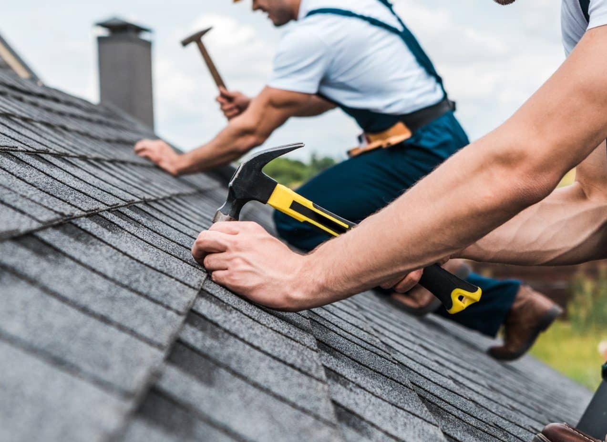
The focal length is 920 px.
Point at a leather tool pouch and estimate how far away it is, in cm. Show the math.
Location: (381, 139)
Opposite edges: (348, 151), (409, 129)
Size in the image = sqrt((409 - 348)^2 + (151 - 129)^2) = 65 px
Physical size: about 17.0 cm
Distance from the camera = focal length * physical size / size in the image = 920 * 17.0 / 65 = 240.6 cm
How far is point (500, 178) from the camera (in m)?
1.44
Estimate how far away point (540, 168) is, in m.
1.44
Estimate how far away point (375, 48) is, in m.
2.30
